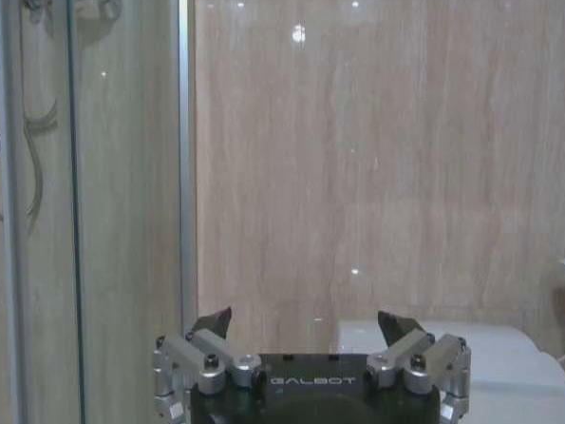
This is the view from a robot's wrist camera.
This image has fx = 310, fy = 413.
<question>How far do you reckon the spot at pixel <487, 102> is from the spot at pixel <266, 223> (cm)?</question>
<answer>About 61.4 cm apart.</answer>
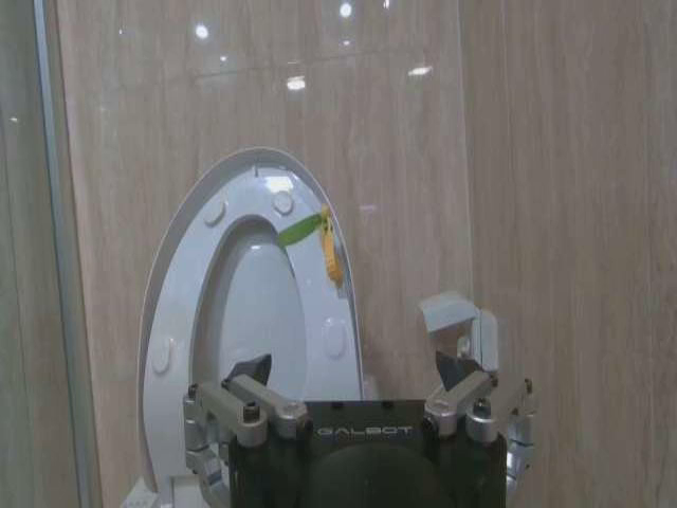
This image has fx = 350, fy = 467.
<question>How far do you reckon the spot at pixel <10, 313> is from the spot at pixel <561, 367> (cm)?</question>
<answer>About 115.8 cm apart.</answer>
